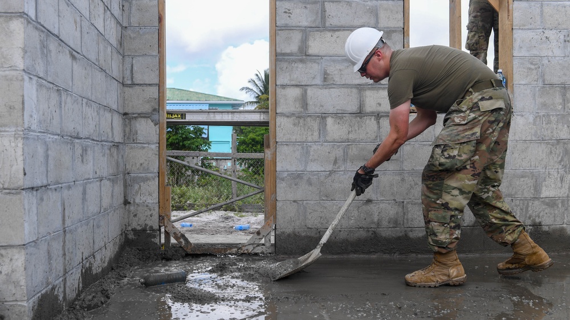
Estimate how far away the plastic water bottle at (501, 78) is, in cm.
374.8
